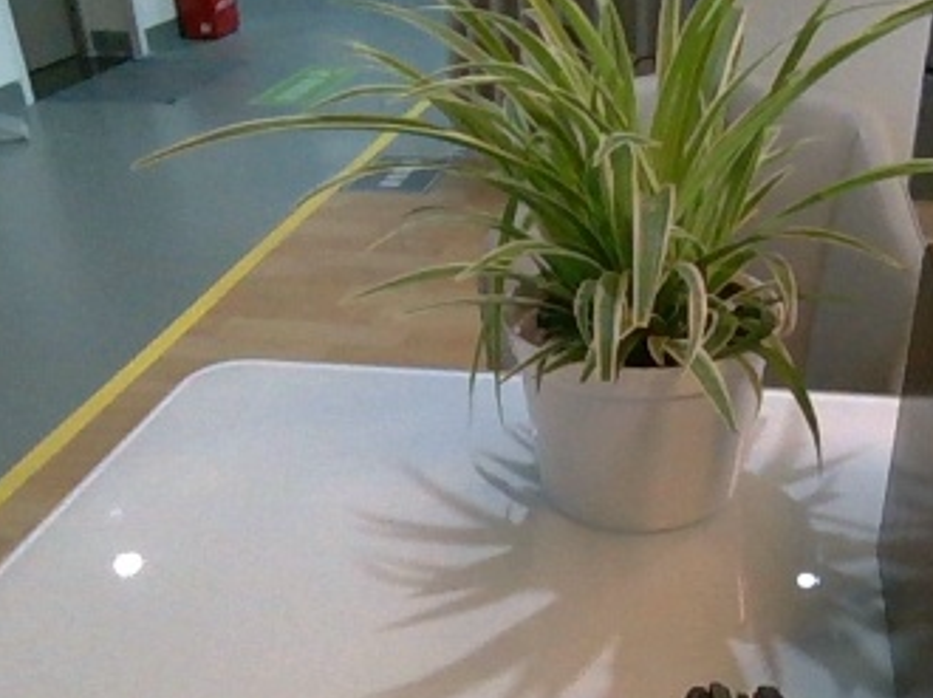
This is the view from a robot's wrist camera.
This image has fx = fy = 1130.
the white pot @ 640,453 width, estimated (millimetres) ... 131
direct distance the potted plant @ 597,303–the white pot @ 640,453 (millimetres) ... 137
the potted plant @ 597,303 distance from viewpoint (millimetres) ... 583
